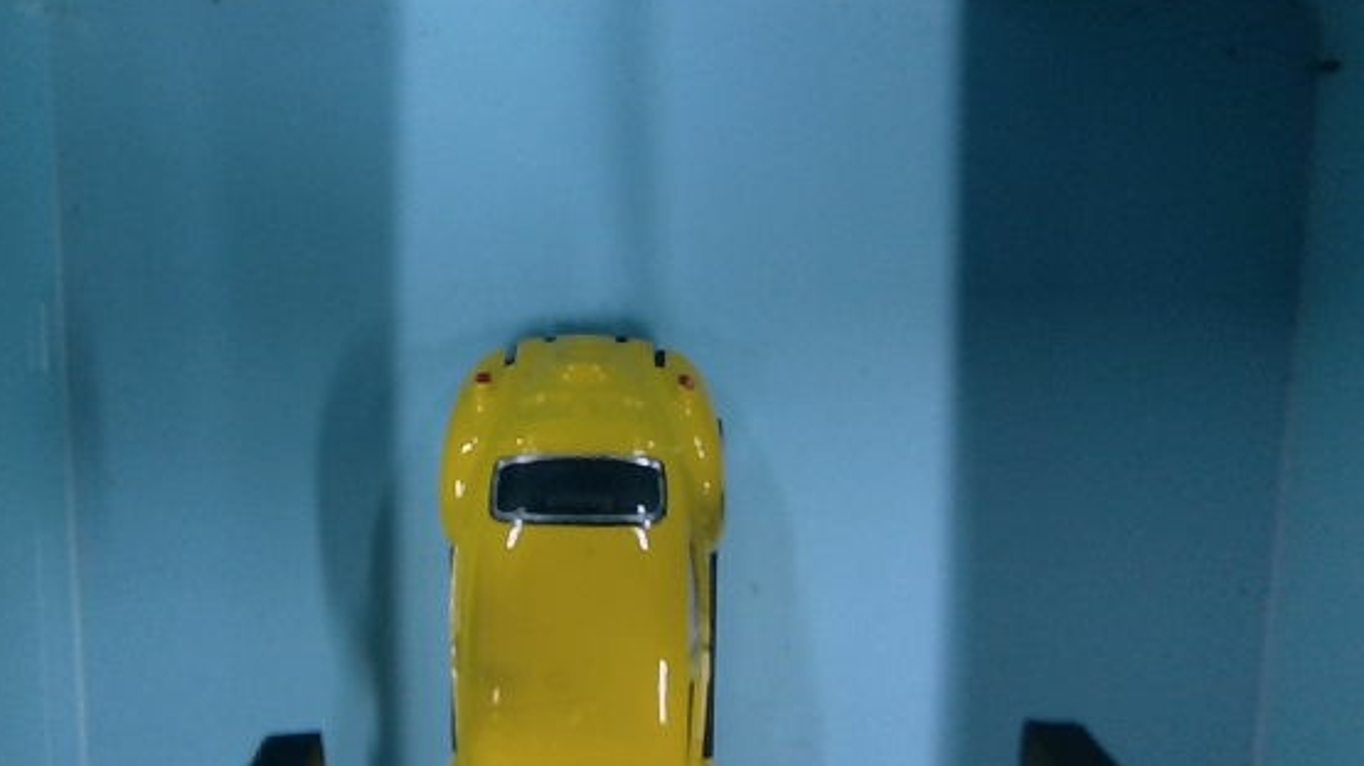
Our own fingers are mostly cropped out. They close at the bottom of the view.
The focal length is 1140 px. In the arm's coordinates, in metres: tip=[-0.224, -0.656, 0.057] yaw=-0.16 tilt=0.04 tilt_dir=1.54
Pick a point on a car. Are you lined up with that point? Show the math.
Car: at (584, 442)
Going straight down, the gripper lands at: (661, 716)
Error right in the image ≈ -0.011 m
Error up in the image ≈ 0.043 m
Image right, in the arm's axes = (cos(yaw), sin(yaw)) = (cos(-0.16), sin(-0.16)) = (0.987, -0.159)
Image up, in the arm's axes = (-sin(yaw), cos(yaw)) = (0.159, 0.987)
Move = error right * image right + error up * image up = -0.011 * (0.987, -0.159) + 0.043 * (0.159, 0.987) = (-0.004, 0.044) m
Target = tip + move = (-0.224, -0.656) + (-0.004, 0.044) = (-0.228, -0.612) m
Length of the move = sqrt((-0.004)^2 + 0.044^2) = 0.044 m
Lined up (within 0.02 m)? 0.044 >= 0.02, so no
